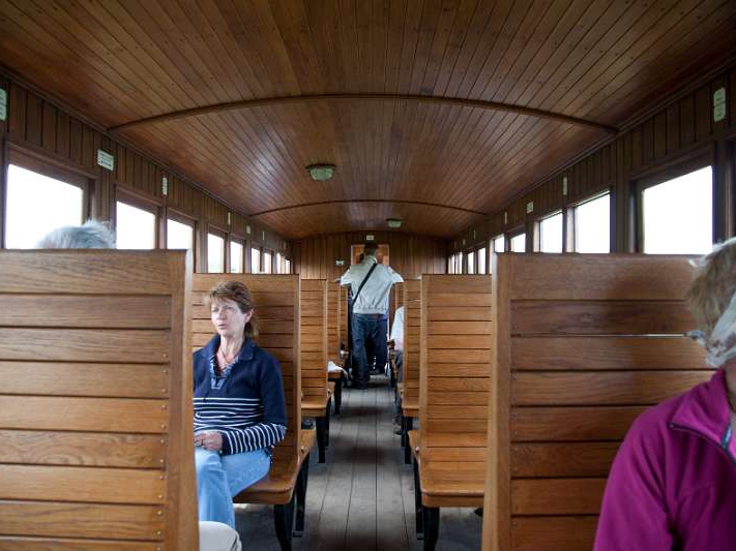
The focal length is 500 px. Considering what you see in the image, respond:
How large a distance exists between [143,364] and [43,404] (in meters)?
0.24

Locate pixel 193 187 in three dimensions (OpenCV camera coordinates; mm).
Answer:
(-2099, -1055, 5959)

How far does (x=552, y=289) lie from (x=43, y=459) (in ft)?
4.00

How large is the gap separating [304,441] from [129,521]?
143 centimetres

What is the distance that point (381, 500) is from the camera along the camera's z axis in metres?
2.90

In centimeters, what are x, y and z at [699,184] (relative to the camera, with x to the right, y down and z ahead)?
(213, -58, 319)

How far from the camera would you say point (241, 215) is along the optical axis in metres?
8.23

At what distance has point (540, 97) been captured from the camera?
335 centimetres

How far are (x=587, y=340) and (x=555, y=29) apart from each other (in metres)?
1.93

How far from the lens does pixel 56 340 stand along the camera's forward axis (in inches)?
44.2

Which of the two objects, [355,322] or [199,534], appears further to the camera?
[355,322]

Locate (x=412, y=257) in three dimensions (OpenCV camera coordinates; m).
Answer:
(1.13, -0.44, 12.61)

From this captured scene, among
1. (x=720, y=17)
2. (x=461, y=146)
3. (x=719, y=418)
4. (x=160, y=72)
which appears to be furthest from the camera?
(x=461, y=146)

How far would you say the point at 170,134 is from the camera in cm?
411

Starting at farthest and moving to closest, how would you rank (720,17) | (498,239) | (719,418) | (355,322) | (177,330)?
(498,239) > (355,322) > (720,17) > (177,330) > (719,418)

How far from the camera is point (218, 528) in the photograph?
4.60 feet

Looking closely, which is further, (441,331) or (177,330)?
(441,331)

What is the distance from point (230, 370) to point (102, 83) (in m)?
2.17

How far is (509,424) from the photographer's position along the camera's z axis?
1162 millimetres

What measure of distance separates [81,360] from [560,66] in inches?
112

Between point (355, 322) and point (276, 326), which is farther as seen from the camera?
point (355, 322)

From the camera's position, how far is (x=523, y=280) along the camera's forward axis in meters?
1.17

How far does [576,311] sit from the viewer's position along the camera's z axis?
1183mm
